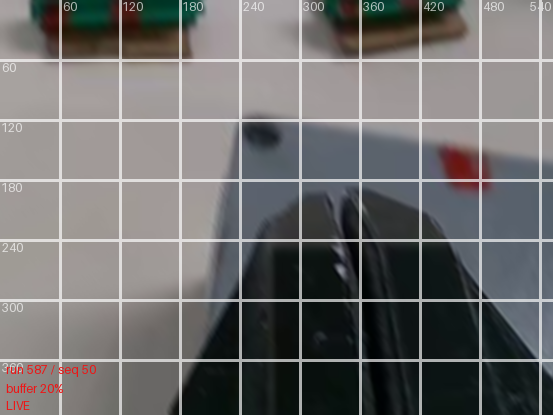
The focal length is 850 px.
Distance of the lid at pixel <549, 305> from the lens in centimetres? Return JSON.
{"result_cm": 13.7}
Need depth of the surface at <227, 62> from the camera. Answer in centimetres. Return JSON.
{"result_cm": 22.6}
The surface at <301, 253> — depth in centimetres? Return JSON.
{"result_cm": 7.6}
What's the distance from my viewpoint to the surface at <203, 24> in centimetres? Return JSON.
{"result_cm": 23.3}
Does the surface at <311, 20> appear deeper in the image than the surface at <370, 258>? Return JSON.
{"result": true}
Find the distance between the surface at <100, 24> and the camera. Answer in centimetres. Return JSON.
{"result_cm": 21.7}
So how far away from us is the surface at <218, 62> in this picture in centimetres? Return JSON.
{"result_cm": 22.5}
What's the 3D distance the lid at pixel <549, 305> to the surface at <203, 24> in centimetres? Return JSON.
{"result_cm": 13.3}
